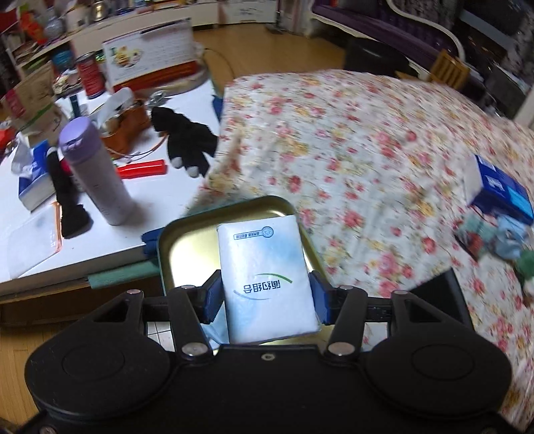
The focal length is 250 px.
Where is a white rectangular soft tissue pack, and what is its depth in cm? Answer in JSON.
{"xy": [267, 277], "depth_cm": 12.8}
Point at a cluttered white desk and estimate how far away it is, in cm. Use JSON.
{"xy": [100, 234], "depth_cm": 34.6}
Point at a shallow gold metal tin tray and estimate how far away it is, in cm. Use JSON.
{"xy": [187, 244], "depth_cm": 34.2}
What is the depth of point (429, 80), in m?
0.97
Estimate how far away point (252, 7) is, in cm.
178.0
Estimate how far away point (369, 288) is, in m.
0.27
